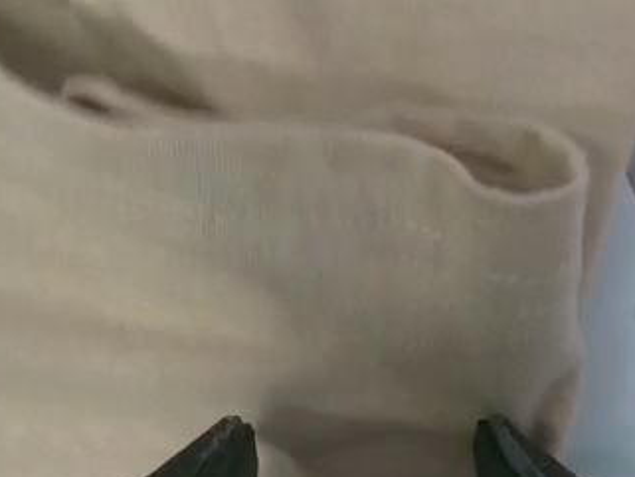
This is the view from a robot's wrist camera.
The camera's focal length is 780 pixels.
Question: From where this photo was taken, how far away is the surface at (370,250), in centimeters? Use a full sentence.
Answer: From where the picture was taken, the surface at (370,250) is about 13.2 cm away.

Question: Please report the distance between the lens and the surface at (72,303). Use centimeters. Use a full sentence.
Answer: The surface at (72,303) has a depth from the camera of 16.2 cm.

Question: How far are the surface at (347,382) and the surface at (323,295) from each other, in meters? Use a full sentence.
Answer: The actual distance between the surface at (347,382) and the surface at (323,295) is close to 0.018 m.

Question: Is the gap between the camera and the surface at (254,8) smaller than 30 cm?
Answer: Yes.

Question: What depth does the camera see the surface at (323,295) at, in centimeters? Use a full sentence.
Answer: From where the picture was taken, the surface at (323,295) is about 13.9 cm away.

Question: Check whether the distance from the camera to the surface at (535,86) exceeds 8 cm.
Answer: Yes.

